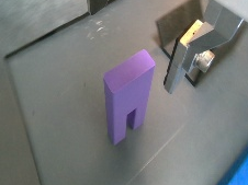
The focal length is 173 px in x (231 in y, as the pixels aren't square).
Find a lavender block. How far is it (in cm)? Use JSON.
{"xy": [130, 94], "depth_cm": 18.2}
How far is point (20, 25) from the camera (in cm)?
31.2
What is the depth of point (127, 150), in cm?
23.7
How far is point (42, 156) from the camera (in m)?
0.231
